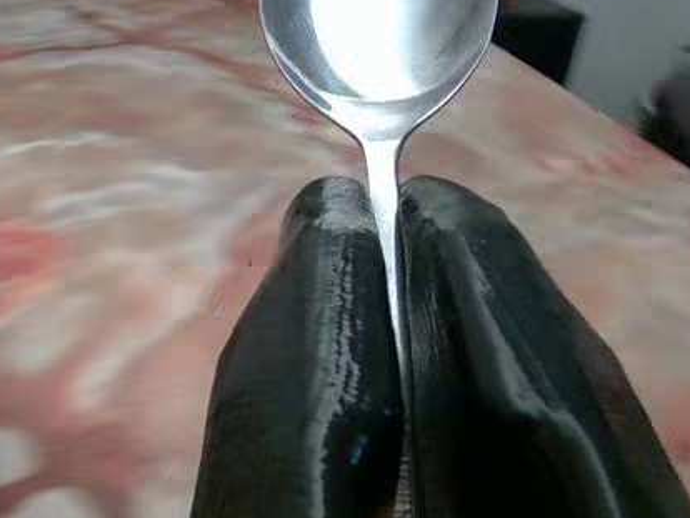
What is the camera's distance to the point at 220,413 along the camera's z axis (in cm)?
6.2

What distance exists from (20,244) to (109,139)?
108mm

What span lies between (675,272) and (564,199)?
0.066 meters

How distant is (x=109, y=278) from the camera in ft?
0.811

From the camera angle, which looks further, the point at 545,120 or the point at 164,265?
the point at 545,120

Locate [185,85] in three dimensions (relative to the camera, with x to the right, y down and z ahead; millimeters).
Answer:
(-104, -114, 429)

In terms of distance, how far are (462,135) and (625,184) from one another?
91 millimetres

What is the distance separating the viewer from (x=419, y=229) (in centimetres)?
8.1

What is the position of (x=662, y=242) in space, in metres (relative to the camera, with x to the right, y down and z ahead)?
(0.146, -0.008, 0.327)

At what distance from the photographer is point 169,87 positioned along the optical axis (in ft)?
1.399

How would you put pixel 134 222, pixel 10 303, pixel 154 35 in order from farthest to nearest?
pixel 154 35 → pixel 134 222 → pixel 10 303

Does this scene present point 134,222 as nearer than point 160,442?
No

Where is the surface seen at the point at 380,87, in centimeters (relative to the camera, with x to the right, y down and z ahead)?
(0.6, -2.9, 11.5)

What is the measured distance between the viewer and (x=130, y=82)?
427mm

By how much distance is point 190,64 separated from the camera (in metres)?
0.468

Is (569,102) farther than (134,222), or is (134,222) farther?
(569,102)

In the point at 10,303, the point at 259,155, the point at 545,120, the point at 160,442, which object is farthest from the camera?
the point at 545,120

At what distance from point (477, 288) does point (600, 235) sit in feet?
0.913

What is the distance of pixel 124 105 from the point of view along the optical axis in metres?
0.393

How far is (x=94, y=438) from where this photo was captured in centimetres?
18.4

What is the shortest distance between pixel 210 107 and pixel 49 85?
11.0 cm

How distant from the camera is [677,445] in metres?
0.218
